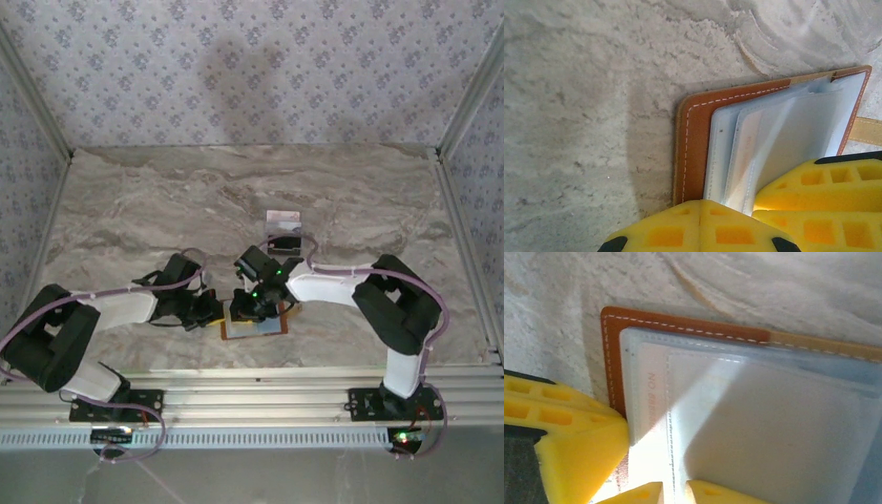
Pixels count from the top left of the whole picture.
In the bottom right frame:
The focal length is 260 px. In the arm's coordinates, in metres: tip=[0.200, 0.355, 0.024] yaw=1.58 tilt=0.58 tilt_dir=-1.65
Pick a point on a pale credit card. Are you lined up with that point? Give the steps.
Pale credit card: pixel (650, 401)
Going straight down, the gripper lands at: (683, 485)
Gap right in the image ~ -0.013 m
Gap up in the image ~ 0.032 m
Image right, in the arm's axes = (cos(yaw), sin(yaw)) = (cos(1.58), sin(1.58)) = (-0.009, 1.000)
Image up, in the arm's axes = (-sin(yaw), cos(yaw)) = (-1.000, -0.009)
Move = gap right * image right + gap up * image up = -0.013 * (-0.009, 1.000) + 0.032 * (-1.000, -0.009) = (-0.032, -0.013) m
Target = tip + move = (0.200, 0.355) + (-0.032, -0.013) = (0.168, 0.342) m
Length of the move = sqrt((-0.032)**2 + (-0.013)**2) = 0.035 m
Lined up (within 0.02 m)? 0.035 >= 0.02, so no
